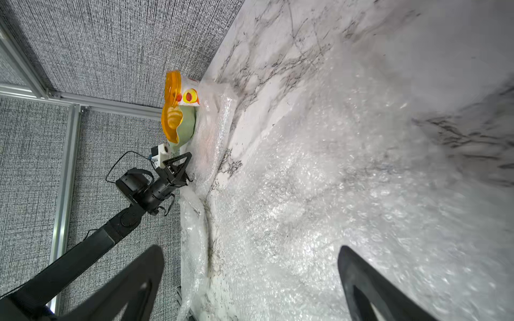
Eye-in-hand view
How far away from the fingertips is the bubble wrap at pixel (345,177)?
13.7 cm

